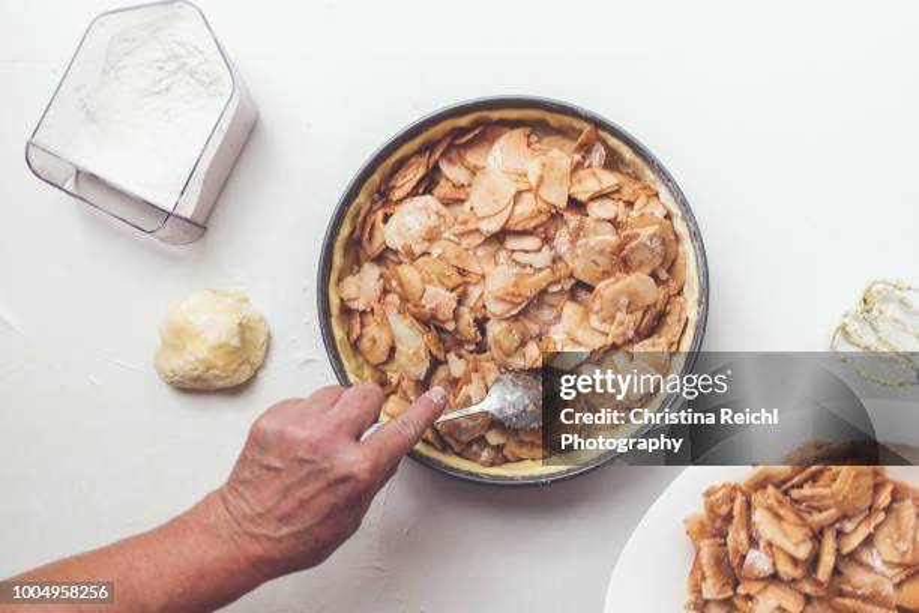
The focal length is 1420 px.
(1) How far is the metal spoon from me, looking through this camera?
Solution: I'd estimate 37.4 inches.
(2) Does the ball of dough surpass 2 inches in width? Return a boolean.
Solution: True
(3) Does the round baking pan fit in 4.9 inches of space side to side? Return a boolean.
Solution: False
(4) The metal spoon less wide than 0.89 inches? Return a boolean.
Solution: False
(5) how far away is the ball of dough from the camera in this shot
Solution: It's about 39.4 inches away.
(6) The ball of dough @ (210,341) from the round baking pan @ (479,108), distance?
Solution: Roughly 9.8 inches.
